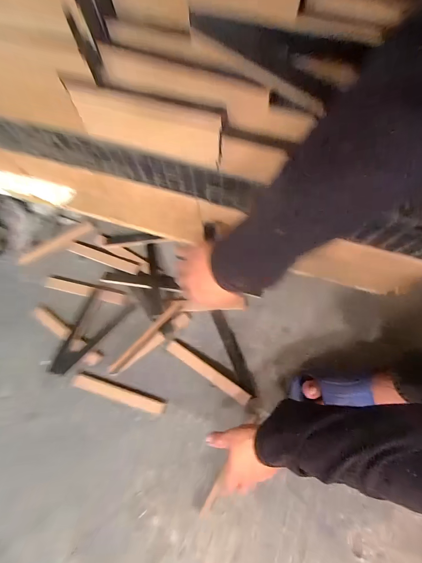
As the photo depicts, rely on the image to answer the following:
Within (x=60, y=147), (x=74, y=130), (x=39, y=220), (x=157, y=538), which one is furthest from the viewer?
(x=39, y=220)

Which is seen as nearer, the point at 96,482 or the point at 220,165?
the point at 220,165

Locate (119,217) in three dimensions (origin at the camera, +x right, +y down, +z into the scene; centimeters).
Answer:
(-16.2, -11.3, 47.5)

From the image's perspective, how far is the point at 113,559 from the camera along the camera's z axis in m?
0.427

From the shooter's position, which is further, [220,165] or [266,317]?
[266,317]

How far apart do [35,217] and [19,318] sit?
21.9 centimetres

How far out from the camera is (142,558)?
0.431 meters

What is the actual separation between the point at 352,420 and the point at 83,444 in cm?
45.5

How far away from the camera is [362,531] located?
432 mm

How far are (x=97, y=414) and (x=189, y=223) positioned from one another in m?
0.390

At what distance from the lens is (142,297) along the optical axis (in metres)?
0.546

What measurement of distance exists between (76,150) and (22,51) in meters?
0.126

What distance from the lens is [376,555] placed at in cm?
41.8

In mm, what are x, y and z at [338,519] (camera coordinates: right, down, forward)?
(210, 390, 439)

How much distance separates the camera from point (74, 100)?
0.990 ft

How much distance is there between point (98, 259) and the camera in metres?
0.577

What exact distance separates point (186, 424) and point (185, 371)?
0.091 m

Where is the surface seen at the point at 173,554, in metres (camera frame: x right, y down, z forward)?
(-0.059, 0.430, 0.422)

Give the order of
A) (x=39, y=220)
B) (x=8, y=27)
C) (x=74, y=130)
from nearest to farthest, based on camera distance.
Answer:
(x=8, y=27) < (x=74, y=130) < (x=39, y=220)

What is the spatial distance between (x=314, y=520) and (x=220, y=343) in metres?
0.320

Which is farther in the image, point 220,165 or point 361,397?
point 361,397

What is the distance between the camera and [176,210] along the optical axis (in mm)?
446

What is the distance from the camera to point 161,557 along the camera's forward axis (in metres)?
0.431
